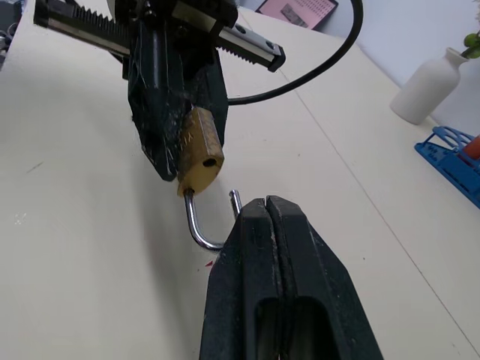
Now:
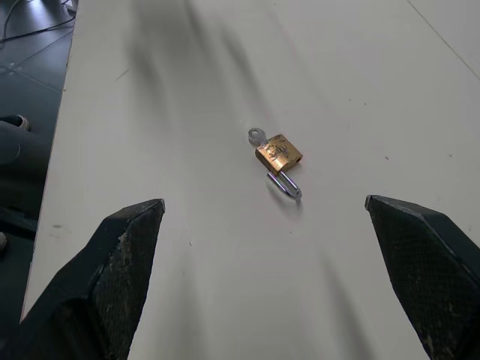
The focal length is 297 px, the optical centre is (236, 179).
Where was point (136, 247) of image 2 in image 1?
on the gripper
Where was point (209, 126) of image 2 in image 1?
[145, 230]
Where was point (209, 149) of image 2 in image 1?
[144, 257]
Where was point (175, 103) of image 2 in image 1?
[111, 204]
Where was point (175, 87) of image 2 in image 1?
[112, 185]
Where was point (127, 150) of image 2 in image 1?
[52, 258]
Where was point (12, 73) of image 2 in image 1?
out of view
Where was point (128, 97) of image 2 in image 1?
[60, 194]
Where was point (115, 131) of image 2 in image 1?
[41, 235]
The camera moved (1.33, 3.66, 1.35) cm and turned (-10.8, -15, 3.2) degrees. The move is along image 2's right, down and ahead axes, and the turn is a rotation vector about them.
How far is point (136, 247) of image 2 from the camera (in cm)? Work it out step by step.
Match in image 1: it moves with the camera, so can't triangulate
Depth ≈ 7.8 cm
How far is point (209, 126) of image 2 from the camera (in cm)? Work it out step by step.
Match in image 1: (145, 230)
Lens distortion: small
With the camera's turn undone = (145, 230) rotated by (10.8, 15, -3.2) degrees = (228, 175)
Disparity in y = 175 - 126 = 49 px
Pixels from centre = 175 - 179 = -4 px
Depth = (focal length · move down - pixels from centre · move ahead) / disparity = (297 · 3.66 - (-4) · 1.35) / 49 = (1087.02 - (-5.4)) / 49 = 1092.42 / 49 = 22.3 cm
